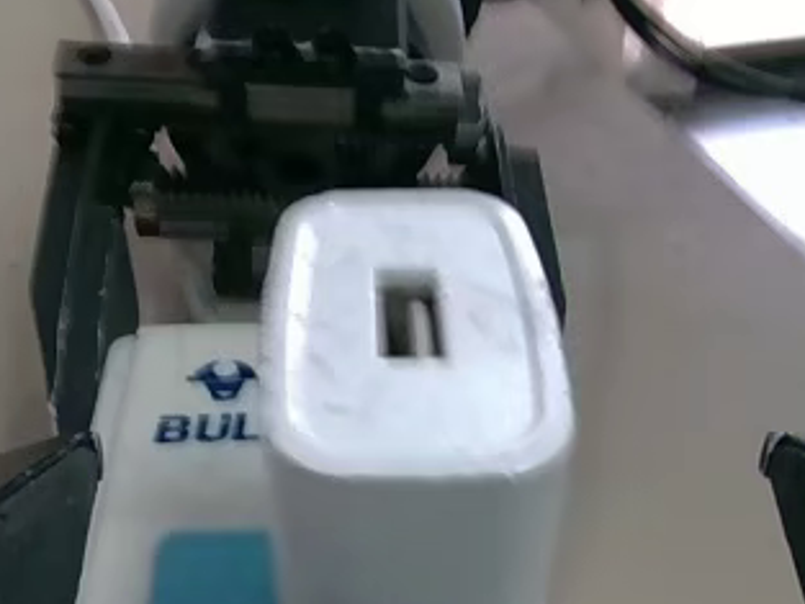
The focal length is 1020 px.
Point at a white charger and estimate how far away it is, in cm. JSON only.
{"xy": [412, 494], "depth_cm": 8.3}
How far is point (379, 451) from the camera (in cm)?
8.3
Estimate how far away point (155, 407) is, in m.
0.15
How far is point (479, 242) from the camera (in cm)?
10.5
